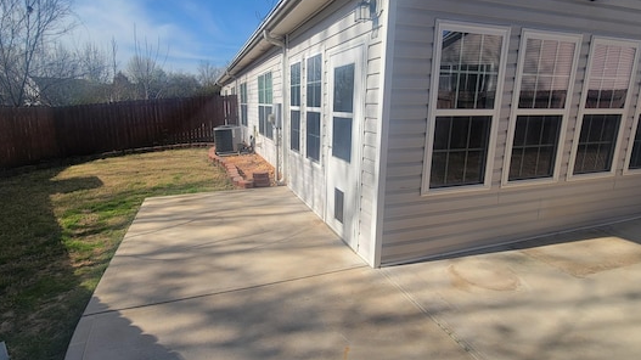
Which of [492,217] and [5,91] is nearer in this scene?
[492,217]

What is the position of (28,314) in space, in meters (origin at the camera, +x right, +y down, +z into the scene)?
(-2.43, 1.11, 2.47)

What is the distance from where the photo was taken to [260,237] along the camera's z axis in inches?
156

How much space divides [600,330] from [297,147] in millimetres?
4435

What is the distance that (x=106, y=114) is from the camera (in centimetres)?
1093

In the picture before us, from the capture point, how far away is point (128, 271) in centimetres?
310

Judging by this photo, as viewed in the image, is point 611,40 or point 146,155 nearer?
point 611,40

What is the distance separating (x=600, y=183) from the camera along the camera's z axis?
4.33 metres

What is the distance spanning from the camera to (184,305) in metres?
2.61

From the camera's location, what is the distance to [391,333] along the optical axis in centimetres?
237

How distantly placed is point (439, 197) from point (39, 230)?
5.26 meters

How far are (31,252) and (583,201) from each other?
22.7 feet

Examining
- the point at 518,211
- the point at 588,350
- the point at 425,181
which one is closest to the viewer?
the point at 588,350

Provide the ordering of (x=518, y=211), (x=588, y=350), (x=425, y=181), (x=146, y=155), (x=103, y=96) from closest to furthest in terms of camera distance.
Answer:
(x=588, y=350) < (x=425, y=181) < (x=518, y=211) < (x=146, y=155) < (x=103, y=96)

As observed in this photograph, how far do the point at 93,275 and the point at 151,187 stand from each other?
361 centimetres

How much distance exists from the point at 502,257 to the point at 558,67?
2.22 metres

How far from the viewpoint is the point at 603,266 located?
11.3ft

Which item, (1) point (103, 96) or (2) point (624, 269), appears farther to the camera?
(1) point (103, 96)

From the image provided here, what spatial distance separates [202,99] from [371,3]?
11.5 m

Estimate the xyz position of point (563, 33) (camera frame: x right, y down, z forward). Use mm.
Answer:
(2642, -1607, 3510)

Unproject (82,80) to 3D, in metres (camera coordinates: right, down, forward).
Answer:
(-15.12, -6.28, 18.57)

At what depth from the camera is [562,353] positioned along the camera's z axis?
2263 mm

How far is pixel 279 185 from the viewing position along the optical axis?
6499 millimetres
